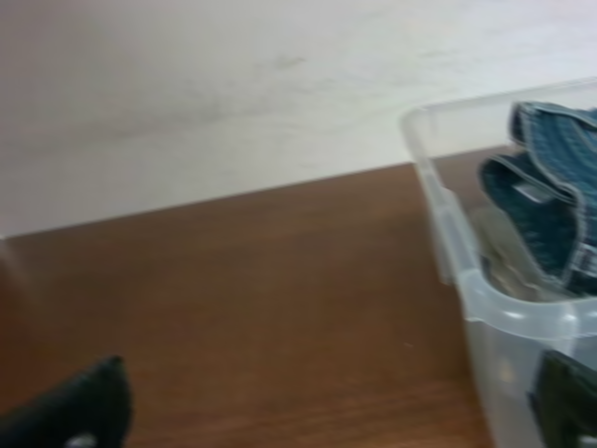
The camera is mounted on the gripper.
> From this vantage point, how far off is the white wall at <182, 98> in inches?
23.0 inches
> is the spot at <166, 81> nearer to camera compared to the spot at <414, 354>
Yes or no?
No
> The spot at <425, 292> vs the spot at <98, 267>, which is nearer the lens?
The spot at <425, 292>
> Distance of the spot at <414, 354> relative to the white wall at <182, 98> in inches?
18.0 inches
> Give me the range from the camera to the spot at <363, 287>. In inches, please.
15.4 inches
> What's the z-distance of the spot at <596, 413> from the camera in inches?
2.7 inches
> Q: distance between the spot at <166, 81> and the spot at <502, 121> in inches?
16.8 inches
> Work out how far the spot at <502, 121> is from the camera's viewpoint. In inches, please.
14.5 inches
